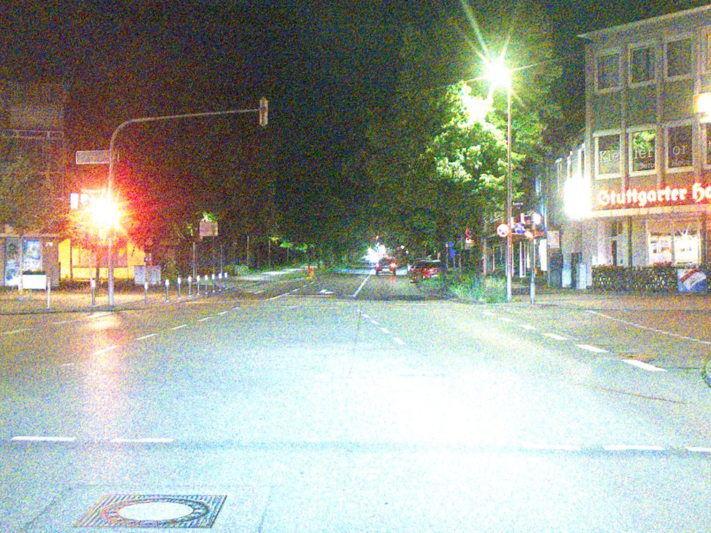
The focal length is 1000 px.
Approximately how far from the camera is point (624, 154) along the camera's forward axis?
3943cm

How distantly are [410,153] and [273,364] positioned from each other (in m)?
27.3

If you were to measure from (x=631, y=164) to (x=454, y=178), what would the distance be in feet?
23.1

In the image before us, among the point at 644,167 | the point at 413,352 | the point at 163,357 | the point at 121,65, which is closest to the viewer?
the point at 163,357

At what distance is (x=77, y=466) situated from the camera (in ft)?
24.0

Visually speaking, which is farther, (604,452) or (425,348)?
(425,348)

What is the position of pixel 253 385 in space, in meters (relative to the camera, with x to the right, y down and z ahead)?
(-1.22, 1.36, 12.07)

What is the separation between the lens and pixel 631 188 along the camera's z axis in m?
39.3

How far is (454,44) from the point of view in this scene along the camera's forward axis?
138ft

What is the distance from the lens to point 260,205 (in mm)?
70285

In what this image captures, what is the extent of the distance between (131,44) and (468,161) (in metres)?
28.8

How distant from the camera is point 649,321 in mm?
25304

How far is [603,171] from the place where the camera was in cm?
4045

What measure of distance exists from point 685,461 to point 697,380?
5.62 meters

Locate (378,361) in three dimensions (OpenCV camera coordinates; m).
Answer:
(0.35, 1.36, 15.03)

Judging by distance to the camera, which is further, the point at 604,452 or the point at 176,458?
the point at 604,452

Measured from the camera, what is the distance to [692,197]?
37.2m

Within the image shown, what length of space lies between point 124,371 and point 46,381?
1.34m

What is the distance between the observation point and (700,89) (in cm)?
3685

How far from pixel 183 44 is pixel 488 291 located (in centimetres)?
3985

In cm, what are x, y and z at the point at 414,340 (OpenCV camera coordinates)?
(115, 137, 1955)

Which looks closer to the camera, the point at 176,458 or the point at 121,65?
the point at 176,458

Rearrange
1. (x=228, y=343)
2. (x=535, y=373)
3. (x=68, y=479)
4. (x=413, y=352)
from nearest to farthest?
(x=68, y=479), (x=535, y=373), (x=413, y=352), (x=228, y=343)
